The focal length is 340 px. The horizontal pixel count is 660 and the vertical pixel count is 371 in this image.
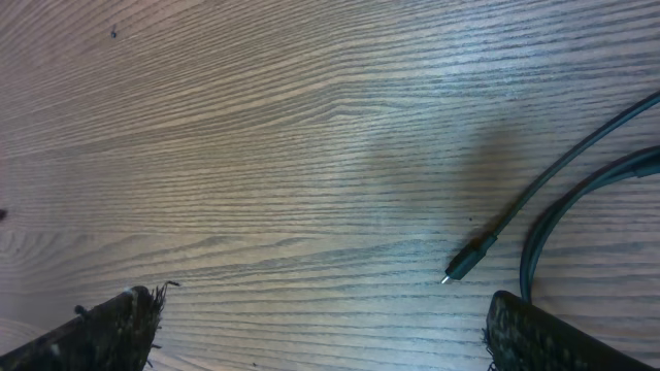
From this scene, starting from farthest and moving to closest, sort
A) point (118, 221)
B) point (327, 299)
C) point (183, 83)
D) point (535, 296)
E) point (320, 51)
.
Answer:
point (118, 221)
point (183, 83)
point (327, 299)
point (320, 51)
point (535, 296)

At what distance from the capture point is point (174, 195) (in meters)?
0.286

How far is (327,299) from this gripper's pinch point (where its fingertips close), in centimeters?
15.3

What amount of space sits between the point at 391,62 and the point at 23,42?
1.261 ft

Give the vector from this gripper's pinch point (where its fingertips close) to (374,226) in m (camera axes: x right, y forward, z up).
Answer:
(0.031, 0.122, 0.007)

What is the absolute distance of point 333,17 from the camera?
0.207 m

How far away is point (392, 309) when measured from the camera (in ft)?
0.726

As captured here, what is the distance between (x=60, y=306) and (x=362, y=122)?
0.427 metres

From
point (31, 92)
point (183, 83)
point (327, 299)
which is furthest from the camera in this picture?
point (31, 92)

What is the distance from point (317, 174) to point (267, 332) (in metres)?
0.138

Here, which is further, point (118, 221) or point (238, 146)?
point (118, 221)

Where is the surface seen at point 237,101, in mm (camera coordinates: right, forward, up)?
(-65, 245, 60)

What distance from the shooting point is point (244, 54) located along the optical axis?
236 millimetres

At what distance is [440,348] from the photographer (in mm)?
212

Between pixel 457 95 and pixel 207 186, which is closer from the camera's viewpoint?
pixel 457 95

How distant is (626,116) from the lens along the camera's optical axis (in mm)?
154

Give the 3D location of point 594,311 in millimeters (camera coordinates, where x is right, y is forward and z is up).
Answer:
(141, 175, -68)

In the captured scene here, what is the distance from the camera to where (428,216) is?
0.202m

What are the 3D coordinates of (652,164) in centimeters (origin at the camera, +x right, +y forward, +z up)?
(15.1, 15.4, 0.9)

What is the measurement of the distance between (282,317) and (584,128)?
23.0 centimetres

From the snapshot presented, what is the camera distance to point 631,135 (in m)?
0.158

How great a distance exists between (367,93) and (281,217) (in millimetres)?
107

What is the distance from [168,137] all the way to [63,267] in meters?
0.236

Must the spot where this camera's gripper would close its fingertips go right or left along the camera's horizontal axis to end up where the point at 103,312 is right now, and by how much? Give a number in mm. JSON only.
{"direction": "left", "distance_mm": 49}

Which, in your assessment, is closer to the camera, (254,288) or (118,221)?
(254,288)

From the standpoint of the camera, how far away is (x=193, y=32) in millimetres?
251

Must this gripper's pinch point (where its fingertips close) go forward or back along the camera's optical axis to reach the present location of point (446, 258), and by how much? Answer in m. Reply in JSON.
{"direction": "forward", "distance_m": 0.107}
